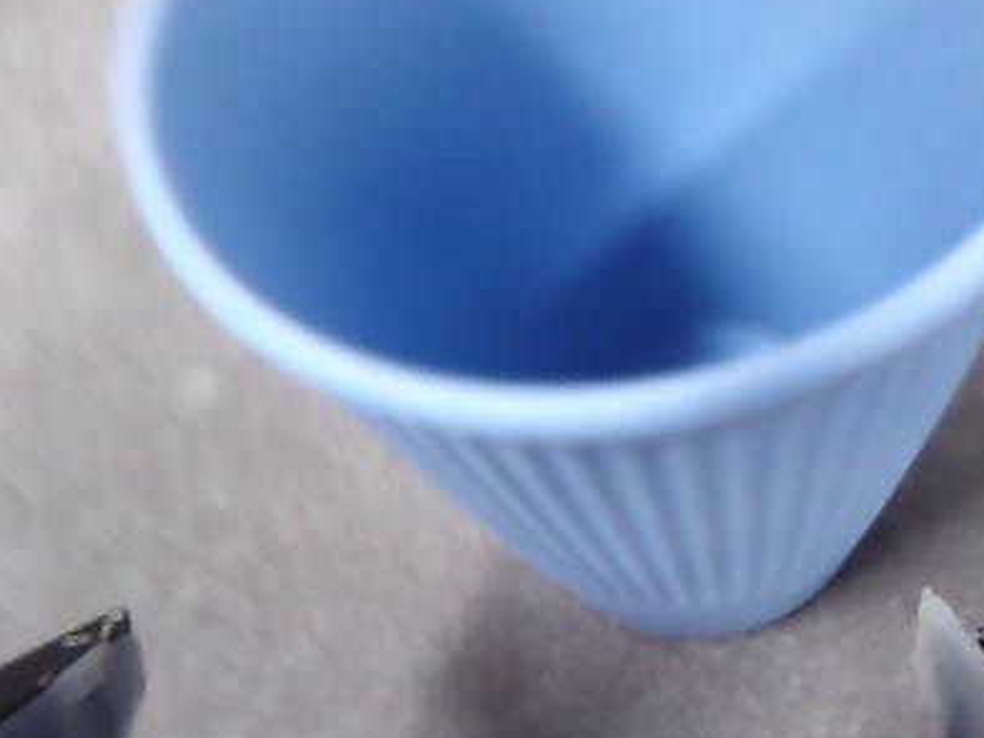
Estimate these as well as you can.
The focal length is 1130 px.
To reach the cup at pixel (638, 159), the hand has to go right.
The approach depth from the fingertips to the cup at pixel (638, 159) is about 41 mm.
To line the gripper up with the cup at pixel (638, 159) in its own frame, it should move 14 mm to the right and 51 mm up.
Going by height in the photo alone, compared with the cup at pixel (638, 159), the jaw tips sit lower.
